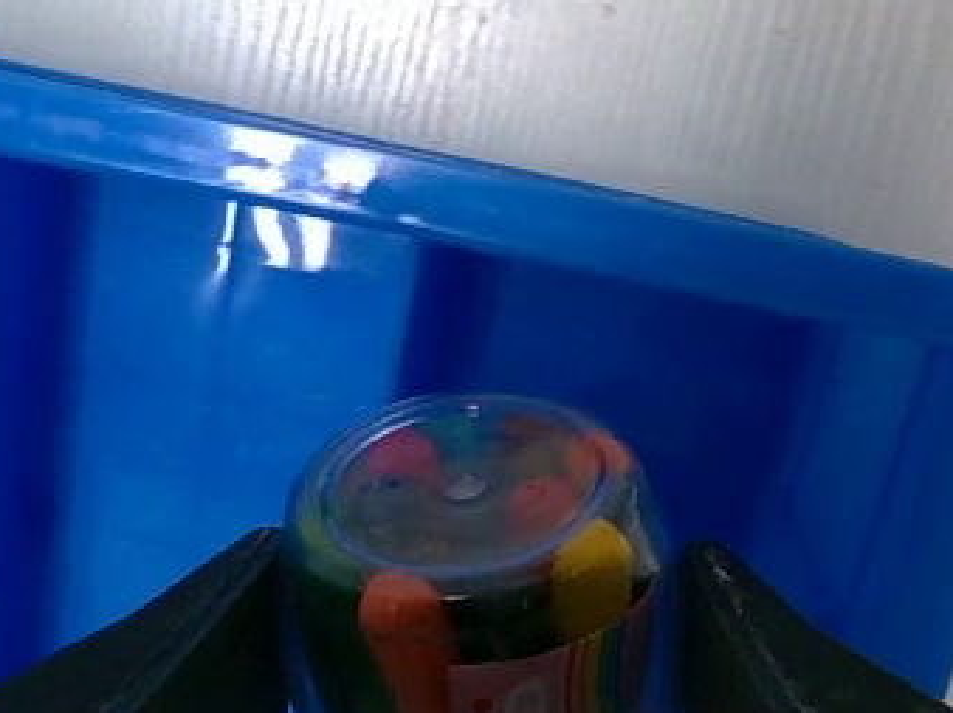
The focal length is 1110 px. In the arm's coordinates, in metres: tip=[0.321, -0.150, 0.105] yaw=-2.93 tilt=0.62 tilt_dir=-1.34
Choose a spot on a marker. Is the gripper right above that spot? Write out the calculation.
Marker: at (410, 641)
Where the gripper would land: (488, 563)
Error right in the picture: about -0.006 m
Error up in the picture: about 0.005 m (measured in the arm's xy plane; from this camera angle, the point appears below the landing spot)
Picture right, in the arm's axes = (cos(yaw), sin(yaw)) = (cos(-2.93), sin(-2.93)) = (-0.978, -0.210)
Picture up, in the arm's axes = (-sin(yaw), cos(yaw)) = (0.210, -0.978)
Move = error right * picture right + error up * picture up = -0.006 * (-0.978, -0.210) + 0.005 * (0.210, -0.978) = (0.007, -0.004) m
Goal = tip + move = (0.321, -0.150) + (0.007, -0.004) = (0.328, -0.154) m
Distance to move = sqrt(0.007^2 + (-0.004)^2) = 0.008 m
Lined up (within 0.02 m)? 0.008 < 0.02, so yes
